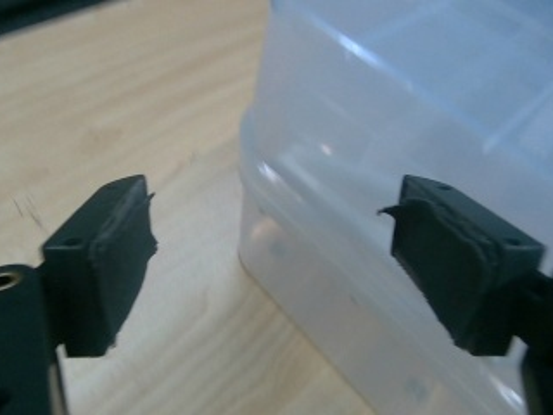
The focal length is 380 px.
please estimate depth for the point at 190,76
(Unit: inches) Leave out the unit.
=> 14.1
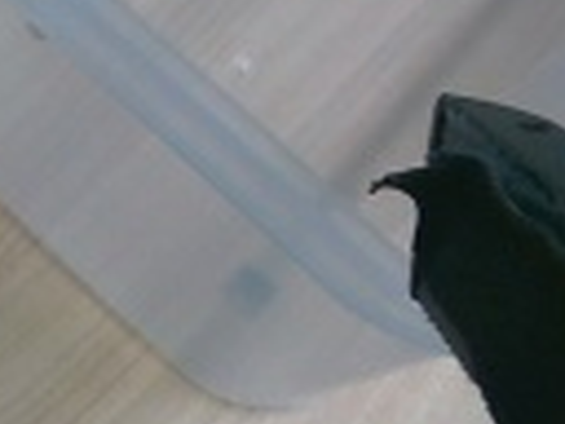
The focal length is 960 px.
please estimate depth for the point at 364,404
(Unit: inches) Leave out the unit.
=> 9.4
